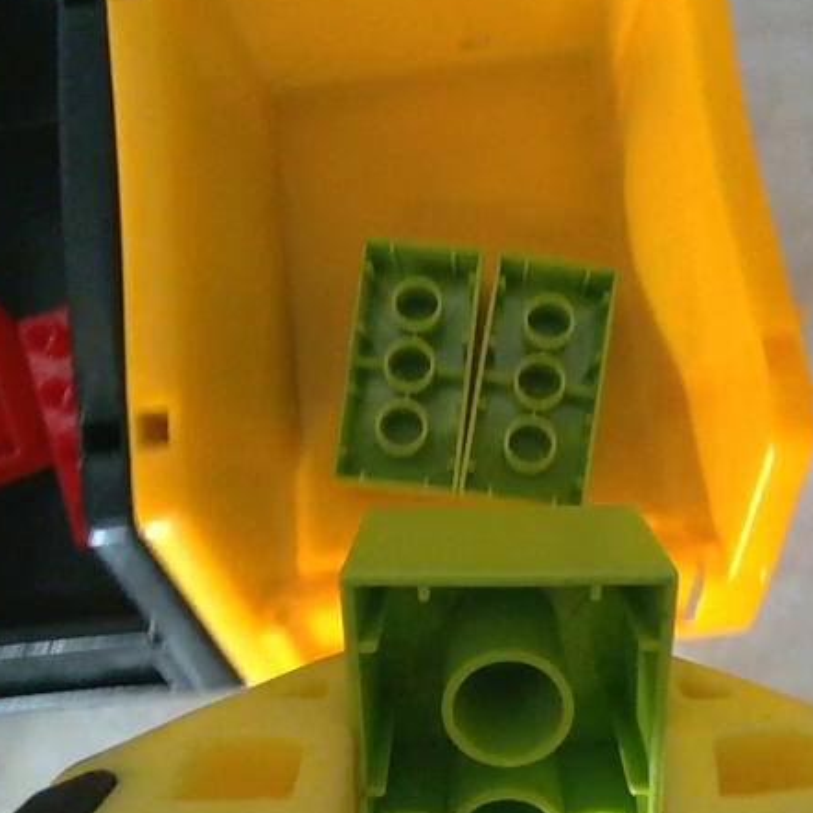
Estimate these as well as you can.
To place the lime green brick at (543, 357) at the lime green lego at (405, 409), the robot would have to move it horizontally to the left in the image.
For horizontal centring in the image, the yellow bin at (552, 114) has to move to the left.
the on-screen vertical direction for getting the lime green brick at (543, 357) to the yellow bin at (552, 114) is up
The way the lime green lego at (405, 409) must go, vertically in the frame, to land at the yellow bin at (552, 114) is up.
